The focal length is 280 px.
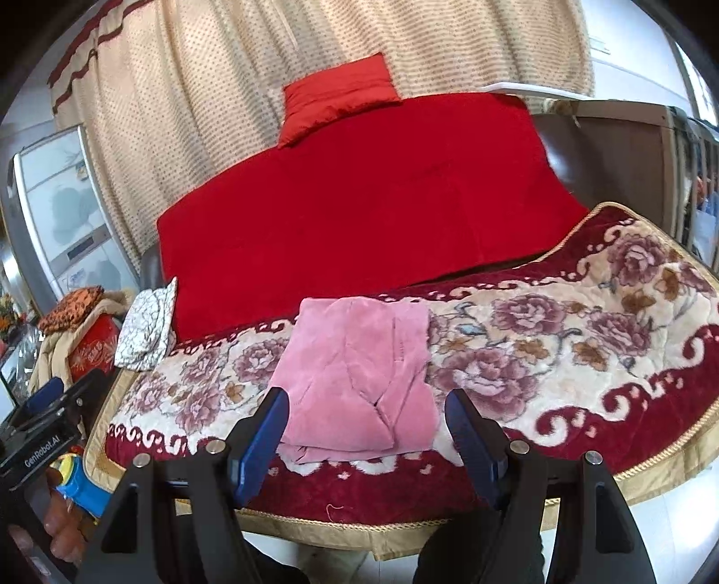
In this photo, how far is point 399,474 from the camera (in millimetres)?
274

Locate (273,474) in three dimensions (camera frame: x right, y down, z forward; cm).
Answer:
(-12.2, 21.1, 31.2)

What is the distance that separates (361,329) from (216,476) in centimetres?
29.8

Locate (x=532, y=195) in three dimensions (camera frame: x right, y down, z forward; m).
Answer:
(0.427, -0.307, 0.558)

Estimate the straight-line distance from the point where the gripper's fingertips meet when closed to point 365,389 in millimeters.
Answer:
169

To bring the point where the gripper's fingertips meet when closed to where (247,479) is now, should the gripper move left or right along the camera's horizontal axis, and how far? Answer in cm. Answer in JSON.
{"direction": "left", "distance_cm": 3.8}

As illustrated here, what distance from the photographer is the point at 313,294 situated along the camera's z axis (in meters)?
0.696

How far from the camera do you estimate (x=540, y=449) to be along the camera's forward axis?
234 mm

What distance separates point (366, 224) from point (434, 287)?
232mm

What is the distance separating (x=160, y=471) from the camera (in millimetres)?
63

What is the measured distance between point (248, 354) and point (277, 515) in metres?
0.355

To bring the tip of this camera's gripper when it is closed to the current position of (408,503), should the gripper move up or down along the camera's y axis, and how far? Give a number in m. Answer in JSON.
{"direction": "down", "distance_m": 0.170}

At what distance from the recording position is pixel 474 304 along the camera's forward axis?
477 millimetres

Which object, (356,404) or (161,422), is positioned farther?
(161,422)

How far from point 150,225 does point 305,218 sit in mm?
954

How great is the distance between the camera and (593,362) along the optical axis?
0.281 metres

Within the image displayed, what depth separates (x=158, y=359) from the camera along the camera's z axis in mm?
715

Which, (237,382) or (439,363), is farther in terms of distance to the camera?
(237,382)

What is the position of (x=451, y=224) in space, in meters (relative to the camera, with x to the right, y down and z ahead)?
(0.201, -0.212, 0.593)

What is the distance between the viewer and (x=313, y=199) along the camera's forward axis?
0.690 meters

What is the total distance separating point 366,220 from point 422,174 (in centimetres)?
18.7

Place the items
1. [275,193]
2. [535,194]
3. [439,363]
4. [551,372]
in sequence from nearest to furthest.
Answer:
[551,372], [439,363], [535,194], [275,193]

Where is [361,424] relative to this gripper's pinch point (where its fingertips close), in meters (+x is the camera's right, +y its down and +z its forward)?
(-0.004, 0.067, 0.121)

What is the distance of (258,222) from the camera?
28.88 inches

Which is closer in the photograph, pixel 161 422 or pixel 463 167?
pixel 161 422

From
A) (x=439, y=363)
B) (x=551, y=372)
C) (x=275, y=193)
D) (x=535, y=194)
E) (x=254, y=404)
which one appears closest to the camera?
(x=551, y=372)

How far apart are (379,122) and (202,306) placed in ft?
2.519
